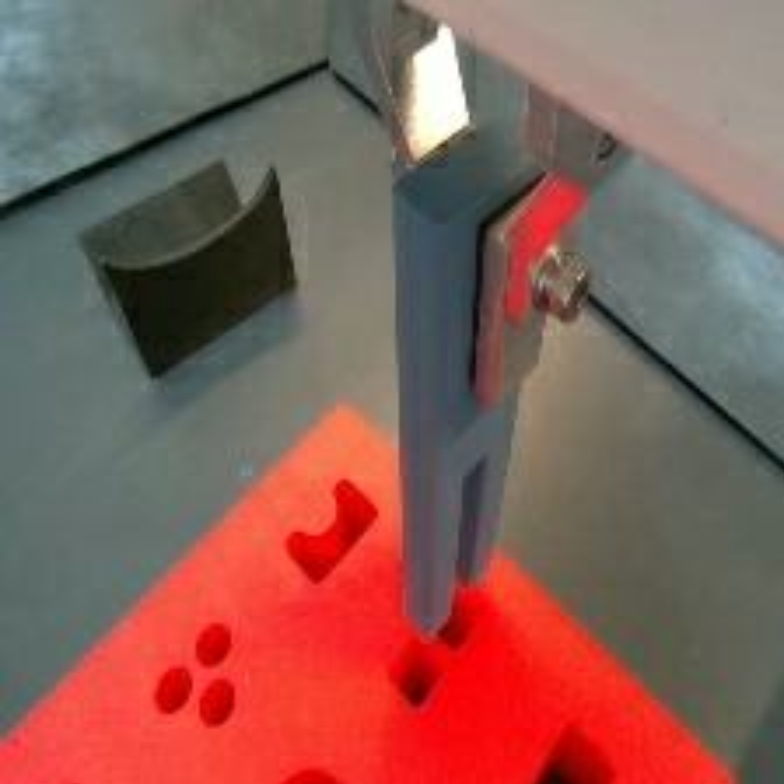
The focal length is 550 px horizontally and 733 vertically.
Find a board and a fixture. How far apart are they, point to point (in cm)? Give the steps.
Board: pixel (386, 754), depth ≈ 21.8 cm
Fixture: pixel (197, 267), depth ≈ 36.7 cm
Difference in the image plane ≈ 23.2 cm
Depth difference = 36.7 - 21.8 = 14.9 cm
Total distance = √(difference in the image plane² + depth difference²) = √(23.2² + 14.9²) = 27.6 cm
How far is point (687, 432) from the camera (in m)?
0.361
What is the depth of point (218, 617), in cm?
24.6
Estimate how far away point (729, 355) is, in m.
0.363
